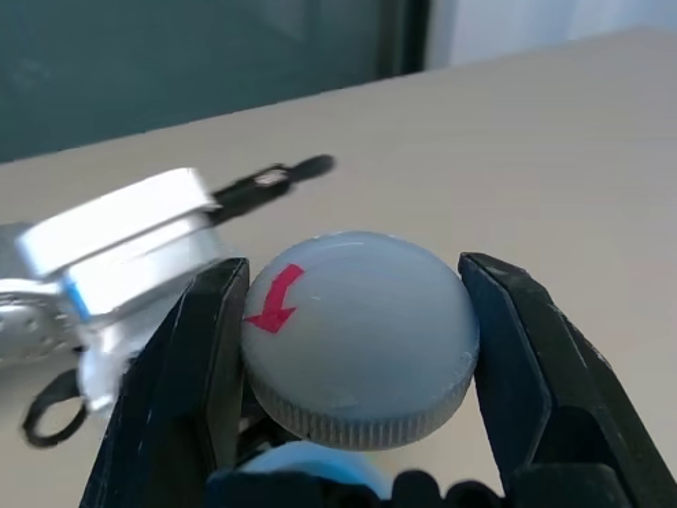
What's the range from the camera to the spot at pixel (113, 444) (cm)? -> The depth is 7.4 centimetres.
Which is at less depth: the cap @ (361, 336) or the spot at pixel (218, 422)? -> The spot at pixel (218, 422) is nearer the lens.
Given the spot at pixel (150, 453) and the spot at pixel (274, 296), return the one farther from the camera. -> That's the spot at pixel (274, 296).
